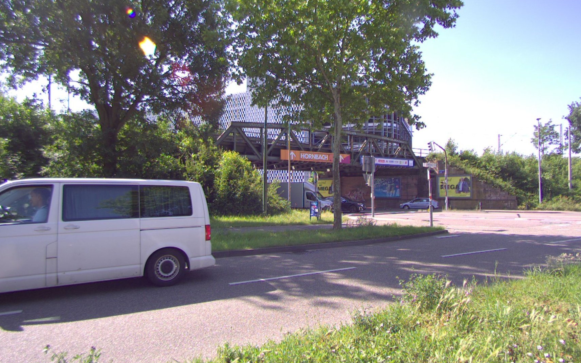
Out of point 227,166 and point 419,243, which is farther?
point 227,166

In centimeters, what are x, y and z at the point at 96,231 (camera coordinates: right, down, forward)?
(-314, 78, 528)

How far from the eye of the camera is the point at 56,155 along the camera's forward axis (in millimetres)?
15833

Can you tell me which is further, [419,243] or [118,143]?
[118,143]

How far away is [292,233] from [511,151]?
159 ft

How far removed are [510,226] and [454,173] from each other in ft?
86.0

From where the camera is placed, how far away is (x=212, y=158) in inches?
975

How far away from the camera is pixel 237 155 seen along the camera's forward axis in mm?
28394

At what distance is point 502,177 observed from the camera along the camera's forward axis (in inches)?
1689

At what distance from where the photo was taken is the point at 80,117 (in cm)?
1803

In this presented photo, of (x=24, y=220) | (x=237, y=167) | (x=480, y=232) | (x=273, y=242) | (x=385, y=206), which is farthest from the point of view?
(x=385, y=206)

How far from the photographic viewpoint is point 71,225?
5.09 metres

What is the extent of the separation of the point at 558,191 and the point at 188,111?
4407 centimetres

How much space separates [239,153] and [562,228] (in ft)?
80.3

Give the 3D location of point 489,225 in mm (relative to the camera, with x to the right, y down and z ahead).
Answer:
(10760, 2300, 18370)

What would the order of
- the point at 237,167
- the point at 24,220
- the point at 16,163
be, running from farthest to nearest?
the point at 237,167 > the point at 16,163 > the point at 24,220

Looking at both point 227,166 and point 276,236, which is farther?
point 227,166

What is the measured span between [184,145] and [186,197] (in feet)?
63.4

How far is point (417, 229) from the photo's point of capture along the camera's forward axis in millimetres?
14171

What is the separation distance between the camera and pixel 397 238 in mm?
12570

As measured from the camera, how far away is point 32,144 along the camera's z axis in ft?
67.8

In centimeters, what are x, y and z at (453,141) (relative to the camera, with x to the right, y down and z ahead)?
(2246, -528, 4692)

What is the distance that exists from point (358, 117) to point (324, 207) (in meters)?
8.95
